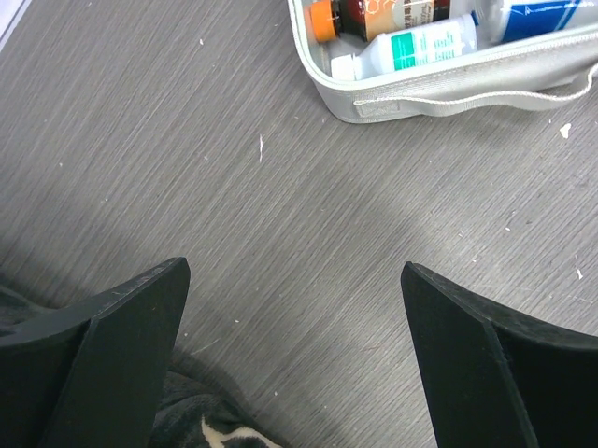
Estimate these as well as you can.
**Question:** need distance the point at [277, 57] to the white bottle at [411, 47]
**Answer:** Around 12.9 cm.

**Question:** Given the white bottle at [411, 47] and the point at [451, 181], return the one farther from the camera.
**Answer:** The point at [451, 181].

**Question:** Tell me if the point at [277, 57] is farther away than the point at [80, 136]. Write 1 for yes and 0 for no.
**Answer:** 0

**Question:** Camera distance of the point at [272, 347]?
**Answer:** Around 32.7 cm.

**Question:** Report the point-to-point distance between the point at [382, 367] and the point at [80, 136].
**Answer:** Around 37.8 cm.

